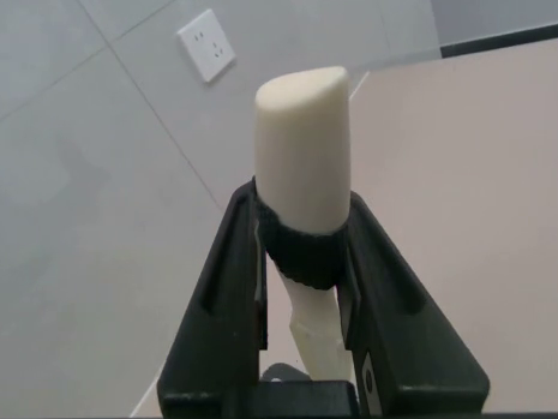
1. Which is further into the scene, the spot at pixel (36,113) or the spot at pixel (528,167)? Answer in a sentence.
Of the spot at pixel (36,113) and the spot at pixel (528,167), the camera is farther from the spot at pixel (528,167).
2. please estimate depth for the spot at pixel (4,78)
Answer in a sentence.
Looking through the camera, the spot at pixel (4,78) is about 0.408 meters away.
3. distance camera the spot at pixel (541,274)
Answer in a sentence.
The picture puts the spot at pixel (541,274) at a depth of 0.485 meters.
